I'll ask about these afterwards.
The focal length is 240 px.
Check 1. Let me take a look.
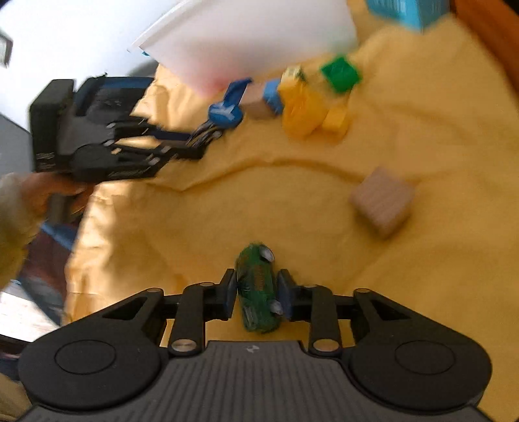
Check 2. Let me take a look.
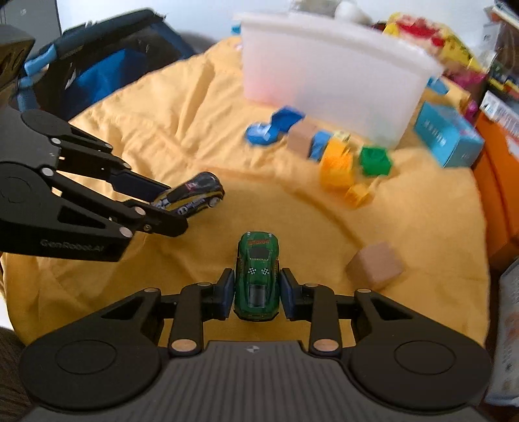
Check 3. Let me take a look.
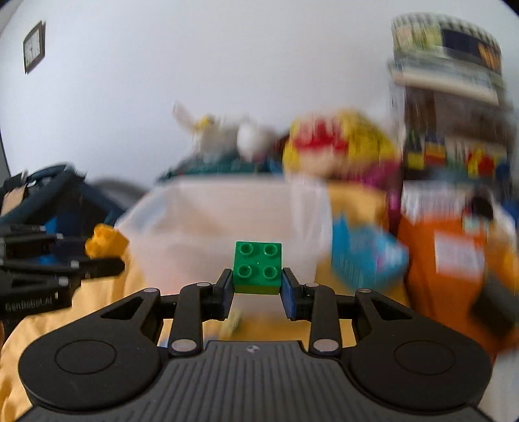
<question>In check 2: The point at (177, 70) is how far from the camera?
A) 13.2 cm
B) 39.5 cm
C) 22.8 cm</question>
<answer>B</answer>
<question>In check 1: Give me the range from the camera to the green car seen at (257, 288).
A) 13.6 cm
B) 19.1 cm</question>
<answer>A</answer>
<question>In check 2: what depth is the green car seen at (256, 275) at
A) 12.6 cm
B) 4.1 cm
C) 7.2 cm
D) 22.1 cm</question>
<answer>A</answer>
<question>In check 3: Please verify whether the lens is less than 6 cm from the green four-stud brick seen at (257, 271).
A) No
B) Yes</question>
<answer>A</answer>
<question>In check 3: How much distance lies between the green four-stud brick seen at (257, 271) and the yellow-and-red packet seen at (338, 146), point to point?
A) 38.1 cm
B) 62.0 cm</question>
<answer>A</answer>
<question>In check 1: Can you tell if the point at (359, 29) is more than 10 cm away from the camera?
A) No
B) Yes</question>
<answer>B</answer>
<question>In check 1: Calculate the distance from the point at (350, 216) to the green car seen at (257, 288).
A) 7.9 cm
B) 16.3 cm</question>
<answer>A</answer>
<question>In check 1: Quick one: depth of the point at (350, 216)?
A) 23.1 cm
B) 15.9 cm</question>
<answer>B</answer>
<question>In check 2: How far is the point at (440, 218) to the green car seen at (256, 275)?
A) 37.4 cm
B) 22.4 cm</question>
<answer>B</answer>
